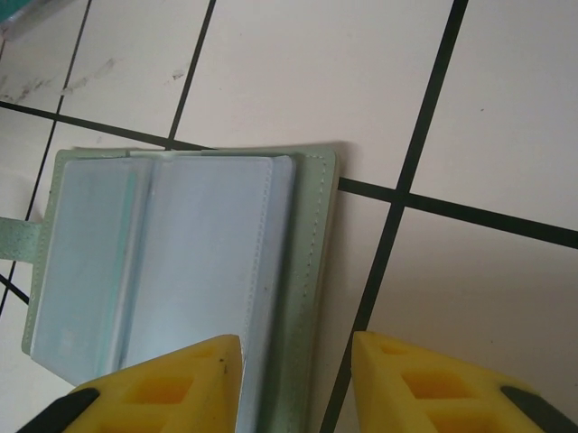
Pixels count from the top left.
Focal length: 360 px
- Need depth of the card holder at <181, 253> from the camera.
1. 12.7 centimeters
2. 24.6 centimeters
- 1
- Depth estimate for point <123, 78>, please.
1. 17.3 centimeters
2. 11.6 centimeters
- 1
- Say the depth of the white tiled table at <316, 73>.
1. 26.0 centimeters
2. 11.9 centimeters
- 2
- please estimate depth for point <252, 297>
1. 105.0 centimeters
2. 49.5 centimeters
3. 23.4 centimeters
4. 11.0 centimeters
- 4
